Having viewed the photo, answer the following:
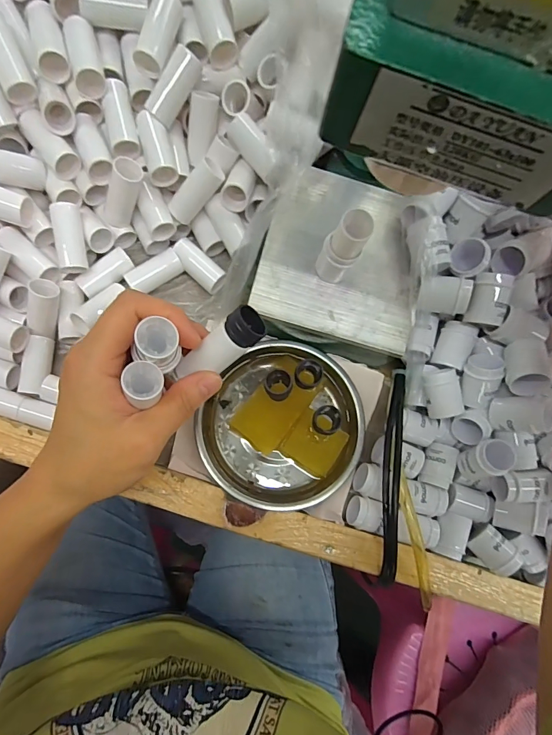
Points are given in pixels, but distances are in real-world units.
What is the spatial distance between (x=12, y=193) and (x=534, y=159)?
314 mm

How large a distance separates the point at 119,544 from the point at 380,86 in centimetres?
46.2

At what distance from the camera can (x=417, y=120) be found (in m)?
0.14

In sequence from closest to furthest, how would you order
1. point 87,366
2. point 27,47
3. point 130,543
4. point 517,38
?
1. point 517,38
2. point 87,366
3. point 27,47
4. point 130,543

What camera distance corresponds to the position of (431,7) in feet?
0.41

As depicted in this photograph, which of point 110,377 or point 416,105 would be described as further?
point 110,377

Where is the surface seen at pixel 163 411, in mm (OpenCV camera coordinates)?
(-62, 27, 208)

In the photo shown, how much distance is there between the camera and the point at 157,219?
315 millimetres

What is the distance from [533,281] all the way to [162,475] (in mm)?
315

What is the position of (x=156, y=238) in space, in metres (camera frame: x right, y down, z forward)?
(-0.097, -0.095, 0.324)

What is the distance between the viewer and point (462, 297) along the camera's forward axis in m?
0.30

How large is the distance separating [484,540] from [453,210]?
0.814 feet

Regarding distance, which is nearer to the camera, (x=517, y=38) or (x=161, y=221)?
(x=517, y=38)

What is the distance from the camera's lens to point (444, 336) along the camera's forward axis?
0.32m

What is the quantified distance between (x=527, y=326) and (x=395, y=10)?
23.4 centimetres

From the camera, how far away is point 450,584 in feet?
0.99

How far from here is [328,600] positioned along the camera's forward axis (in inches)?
16.40

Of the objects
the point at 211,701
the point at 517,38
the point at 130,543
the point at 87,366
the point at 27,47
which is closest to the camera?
the point at 517,38

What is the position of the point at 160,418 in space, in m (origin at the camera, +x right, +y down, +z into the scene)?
(-0.063, 0.030, 0.207)

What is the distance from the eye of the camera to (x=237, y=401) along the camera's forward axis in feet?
1.06

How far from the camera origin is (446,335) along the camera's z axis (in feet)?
1.06

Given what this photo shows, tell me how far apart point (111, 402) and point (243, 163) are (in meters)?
0.22

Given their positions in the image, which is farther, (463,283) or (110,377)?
(463,283)
